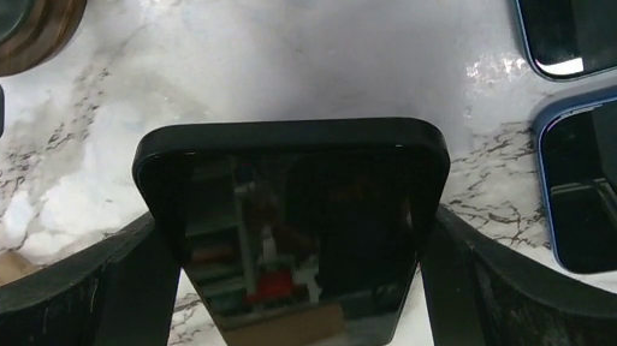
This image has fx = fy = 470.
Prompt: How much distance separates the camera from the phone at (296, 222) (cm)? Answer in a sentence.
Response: In camera coordinates, the phone at (296, 222) has a depth of 12.1 cm.

